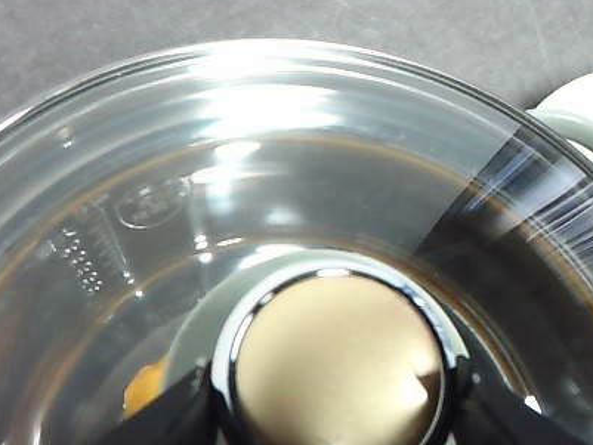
which farther the spot at pixel 21,306 or the spot at pixel 21,80 = spot at pixel 21,80
the spot at pixel 108,228 or the spot at pixel 425,385 farther away = spot at pixel 108,228
the spot at pixel 246,362 z-depth (mm) = 118
estimated depth of the spot at pixel 586,51 (mm) = 428
3D dist the spot at pixel 21,306 to the spot at pixel 108,228 (mm) = 35
camera depth of the spot at pixel 491,61 (mm) = 419
straight-line distance the spot at pixel 21,80 to the spot at pixel 491,61 (mm) = 277
